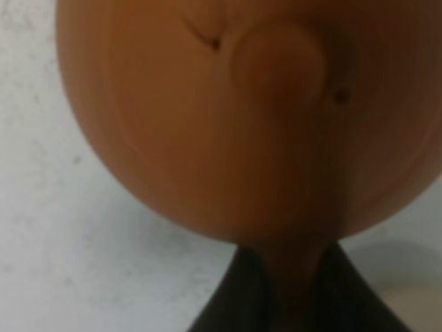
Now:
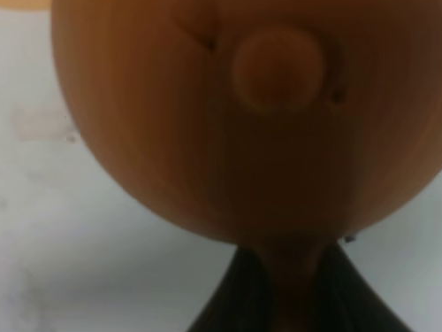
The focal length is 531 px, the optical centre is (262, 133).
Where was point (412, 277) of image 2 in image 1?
out of view
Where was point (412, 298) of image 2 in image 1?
out of view
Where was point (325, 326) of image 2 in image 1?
on the gripper
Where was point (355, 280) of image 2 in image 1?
on the gripper
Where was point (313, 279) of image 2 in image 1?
on the gripper
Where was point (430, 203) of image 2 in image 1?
out of view
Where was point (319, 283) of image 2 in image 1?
on the gripper
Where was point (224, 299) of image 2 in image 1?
on the gripper
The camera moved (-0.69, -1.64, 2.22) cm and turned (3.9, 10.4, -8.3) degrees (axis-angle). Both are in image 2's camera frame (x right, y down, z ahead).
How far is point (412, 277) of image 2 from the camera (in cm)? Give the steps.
Same point in image 1: out of view, so can't triangulate
Depth by eye ≈ 24.1 cm
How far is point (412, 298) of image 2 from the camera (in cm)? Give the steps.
Same point in image 1: out of view, so can't triangulate
Depth by eye ≈ 24.2 cm
